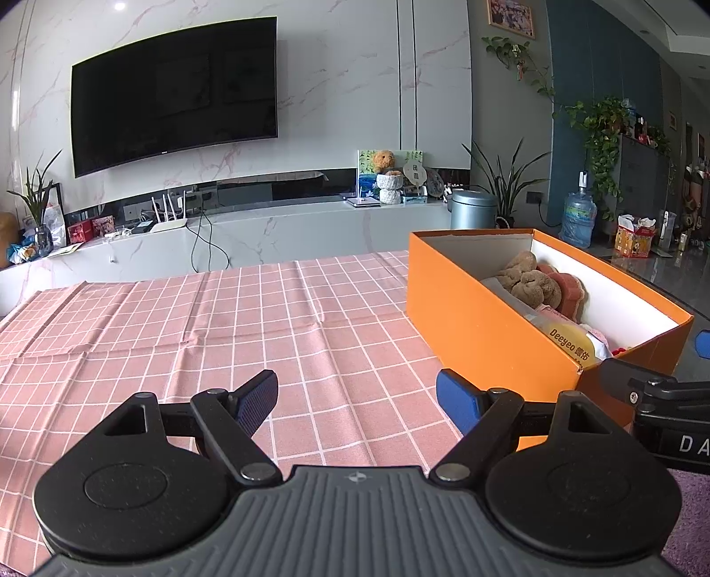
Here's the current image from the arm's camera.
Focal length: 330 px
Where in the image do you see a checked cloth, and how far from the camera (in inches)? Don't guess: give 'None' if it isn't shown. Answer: (222, 333), 16.0 inches
